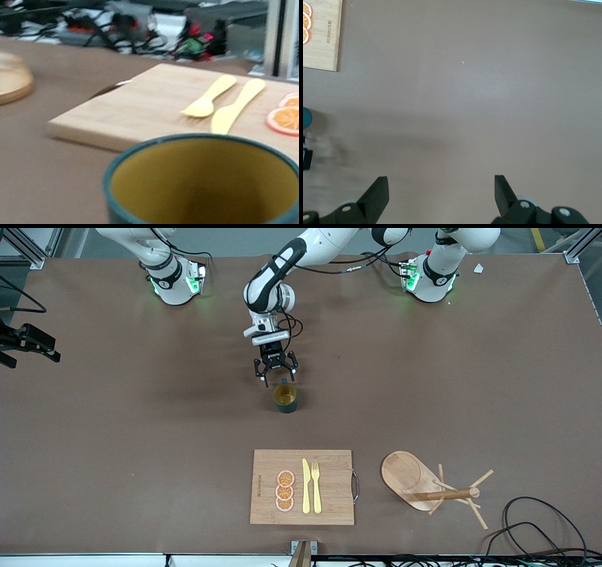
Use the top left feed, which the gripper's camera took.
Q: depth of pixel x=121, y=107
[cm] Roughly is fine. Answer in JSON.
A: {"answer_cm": 48}
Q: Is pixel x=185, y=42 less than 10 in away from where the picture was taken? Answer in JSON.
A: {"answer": false}
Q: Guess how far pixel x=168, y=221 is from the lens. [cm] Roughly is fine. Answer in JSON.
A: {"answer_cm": 22}
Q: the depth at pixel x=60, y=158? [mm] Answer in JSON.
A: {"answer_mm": 409}
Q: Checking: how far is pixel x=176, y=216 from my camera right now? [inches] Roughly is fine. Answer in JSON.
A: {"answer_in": 9}
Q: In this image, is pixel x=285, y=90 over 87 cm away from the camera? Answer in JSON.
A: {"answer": false}
